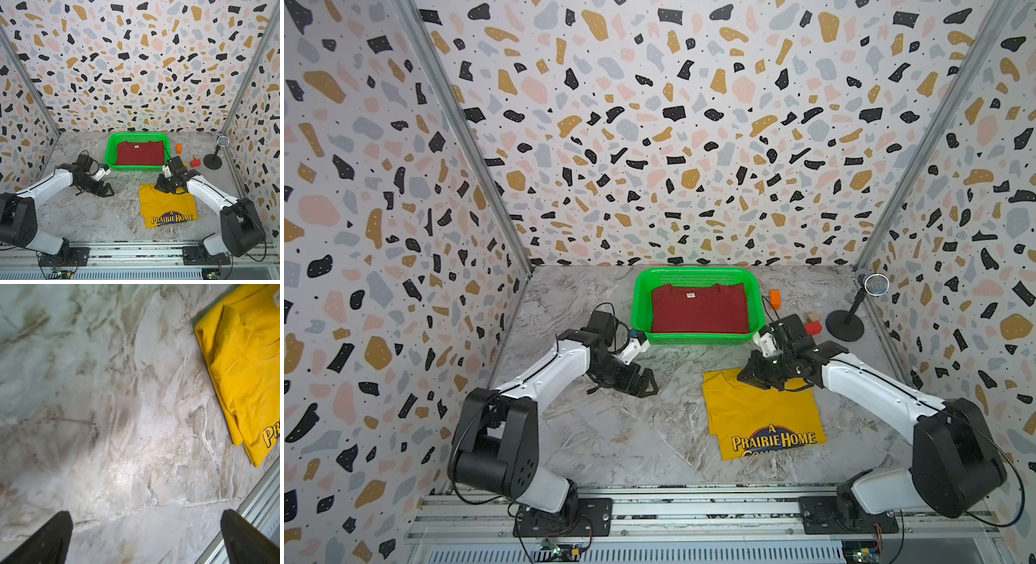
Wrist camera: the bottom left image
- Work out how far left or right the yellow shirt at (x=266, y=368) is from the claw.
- Right by 17.6 cm.
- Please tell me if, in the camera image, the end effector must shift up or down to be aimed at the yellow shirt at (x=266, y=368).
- Up.
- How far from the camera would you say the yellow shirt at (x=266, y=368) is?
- Around 23.3 cm.
